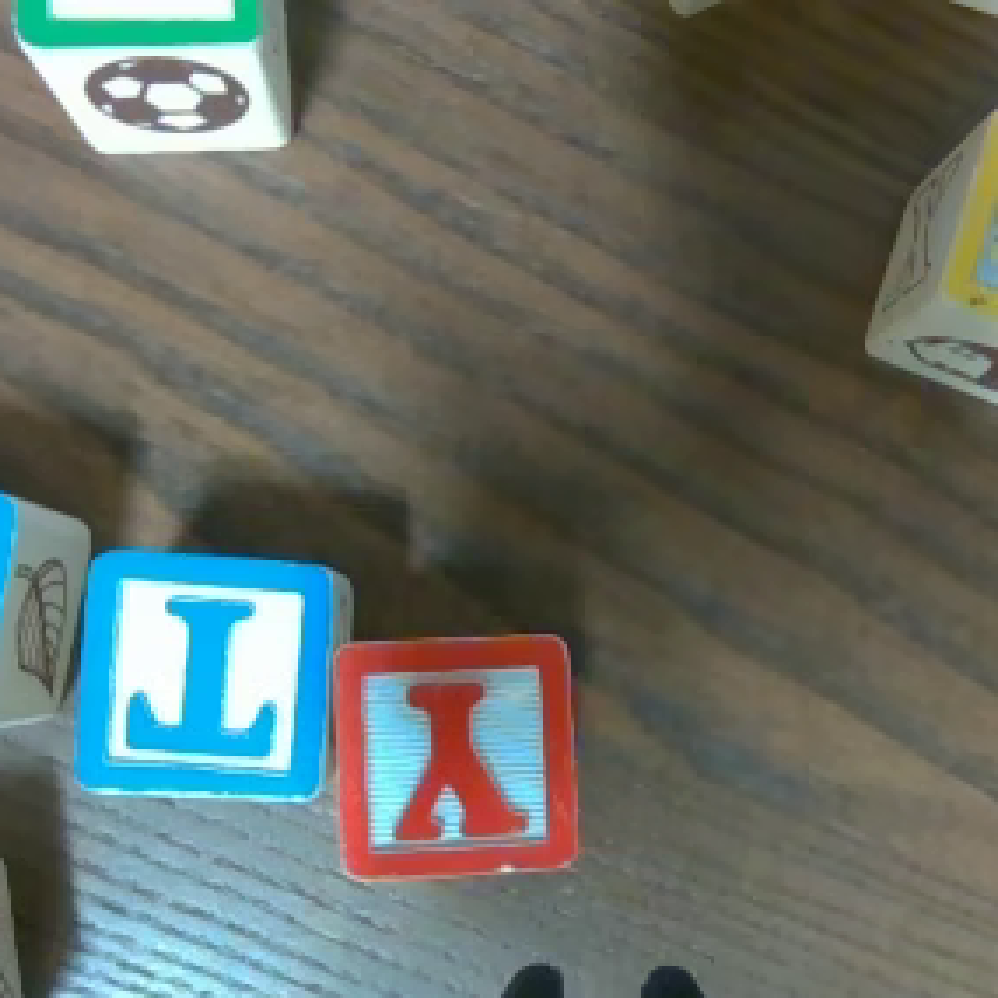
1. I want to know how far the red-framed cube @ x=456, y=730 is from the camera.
Approximately 14.5 centimeters.
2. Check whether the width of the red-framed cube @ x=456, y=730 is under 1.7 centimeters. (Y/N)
N.
